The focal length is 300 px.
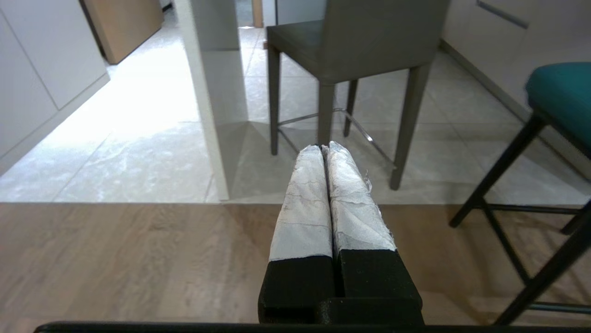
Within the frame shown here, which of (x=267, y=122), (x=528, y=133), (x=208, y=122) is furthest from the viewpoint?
(x=267, y=122)

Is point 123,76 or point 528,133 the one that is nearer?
point 528,133

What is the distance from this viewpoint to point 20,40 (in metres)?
1.405

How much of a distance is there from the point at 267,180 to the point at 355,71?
2.103 ft

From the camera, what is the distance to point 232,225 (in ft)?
3.634

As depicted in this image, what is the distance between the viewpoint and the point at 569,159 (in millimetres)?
1366

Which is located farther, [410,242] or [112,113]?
[112,113]

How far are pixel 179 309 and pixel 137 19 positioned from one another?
104.37 inches

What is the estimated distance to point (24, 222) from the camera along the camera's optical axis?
3.667ft

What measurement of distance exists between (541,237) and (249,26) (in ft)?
9.527

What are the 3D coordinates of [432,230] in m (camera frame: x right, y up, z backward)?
(0.503, -0.221, -1.096)

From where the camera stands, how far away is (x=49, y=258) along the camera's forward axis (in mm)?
1002

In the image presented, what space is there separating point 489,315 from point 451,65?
6.328ft

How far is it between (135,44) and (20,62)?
1.313 meters

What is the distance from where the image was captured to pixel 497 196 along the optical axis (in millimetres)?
1227

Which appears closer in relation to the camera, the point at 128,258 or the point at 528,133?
the point at 528,133

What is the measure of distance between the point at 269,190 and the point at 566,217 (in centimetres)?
115.3

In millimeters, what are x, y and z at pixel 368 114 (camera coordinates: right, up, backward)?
(421, 325, -1731)

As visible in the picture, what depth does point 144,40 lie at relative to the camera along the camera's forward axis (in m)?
2.705

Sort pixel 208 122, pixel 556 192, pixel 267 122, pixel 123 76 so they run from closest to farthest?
pixel 208 122 → pixel 556 192 → pixel 267 122 → pixel 123 76

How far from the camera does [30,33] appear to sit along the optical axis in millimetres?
1460

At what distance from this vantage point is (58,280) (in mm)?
942

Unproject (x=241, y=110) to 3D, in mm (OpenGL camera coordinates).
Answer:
(-258, 282, -1420)
